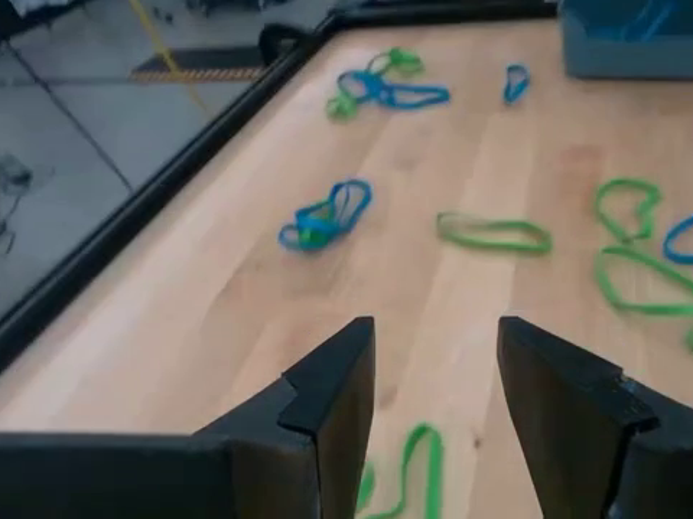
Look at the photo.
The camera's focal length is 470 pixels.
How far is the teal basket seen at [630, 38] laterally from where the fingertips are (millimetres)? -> 195 millimetres right
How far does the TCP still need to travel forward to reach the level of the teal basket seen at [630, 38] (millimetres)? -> 355 millimetres
